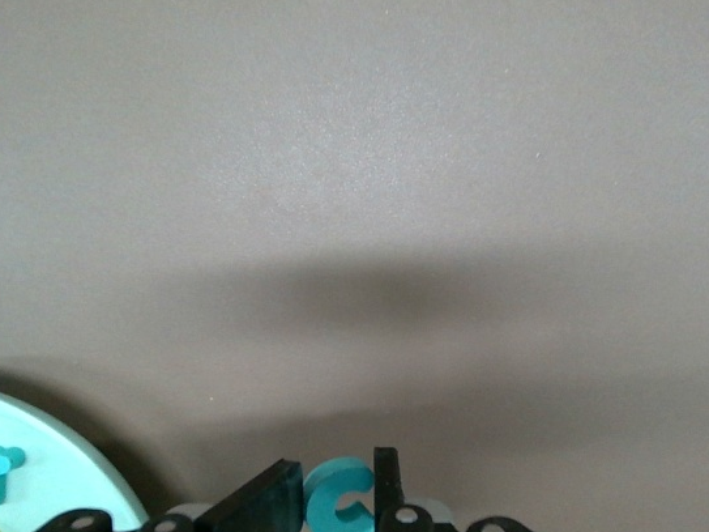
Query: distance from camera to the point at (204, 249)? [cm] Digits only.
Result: 20
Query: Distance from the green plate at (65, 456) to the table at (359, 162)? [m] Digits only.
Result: 0.16
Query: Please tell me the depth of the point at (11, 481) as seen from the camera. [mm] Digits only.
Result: 205
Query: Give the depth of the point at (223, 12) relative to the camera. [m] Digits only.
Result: 0.19
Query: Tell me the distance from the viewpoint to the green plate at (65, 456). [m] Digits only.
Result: 0.19
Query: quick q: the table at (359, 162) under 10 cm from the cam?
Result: no
